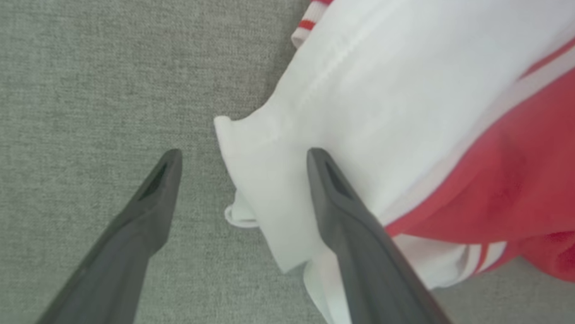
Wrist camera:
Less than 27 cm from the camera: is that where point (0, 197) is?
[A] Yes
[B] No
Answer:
[A] Yes
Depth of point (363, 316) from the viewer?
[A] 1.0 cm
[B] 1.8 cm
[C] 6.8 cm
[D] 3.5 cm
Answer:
[C] 6.8 cm
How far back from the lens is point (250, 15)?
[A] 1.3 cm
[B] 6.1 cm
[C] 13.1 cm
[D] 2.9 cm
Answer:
[C] 13.1 cm
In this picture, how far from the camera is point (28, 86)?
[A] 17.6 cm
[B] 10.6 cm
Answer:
[B] 10.6 cm
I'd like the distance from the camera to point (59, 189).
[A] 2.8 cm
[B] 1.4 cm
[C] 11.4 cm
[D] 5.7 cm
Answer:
[C] 11.4 cm
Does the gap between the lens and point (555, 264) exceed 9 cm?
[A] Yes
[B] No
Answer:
[A] Yes
